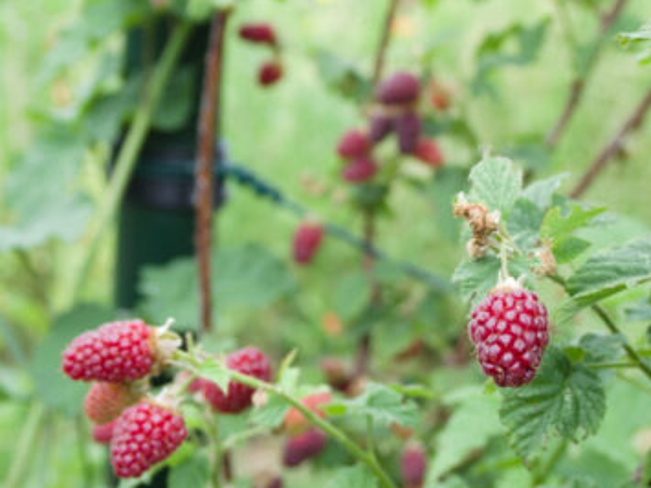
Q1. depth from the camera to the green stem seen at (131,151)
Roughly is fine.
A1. Looks like 77 cm.

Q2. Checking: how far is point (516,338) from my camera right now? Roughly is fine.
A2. Approximately 46 cm.

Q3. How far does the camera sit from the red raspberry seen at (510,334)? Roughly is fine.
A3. I'd say 46 cm.

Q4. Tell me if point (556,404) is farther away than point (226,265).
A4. No.

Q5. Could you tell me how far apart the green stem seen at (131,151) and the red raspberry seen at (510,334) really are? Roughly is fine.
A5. My estimate is 35 cm.

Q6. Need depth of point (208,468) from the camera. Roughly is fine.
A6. Maybe 58 cm.

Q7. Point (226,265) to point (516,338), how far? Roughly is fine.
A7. Estimated: 35 cm.

